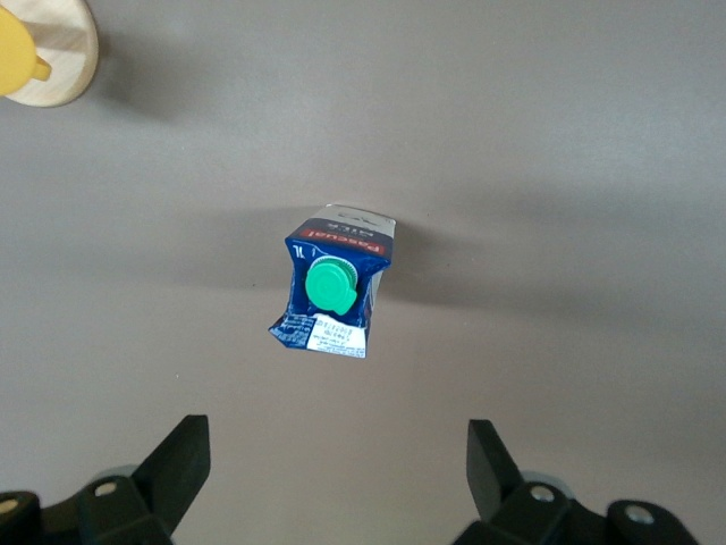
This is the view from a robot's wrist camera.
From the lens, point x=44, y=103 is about 0.43 m away.
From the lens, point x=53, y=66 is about 0.42 m away.
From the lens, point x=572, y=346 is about 0.49 m away.
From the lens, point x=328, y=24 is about 0.42 m away.
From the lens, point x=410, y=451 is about 0.53 m away.
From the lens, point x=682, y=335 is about 0.48 m away.
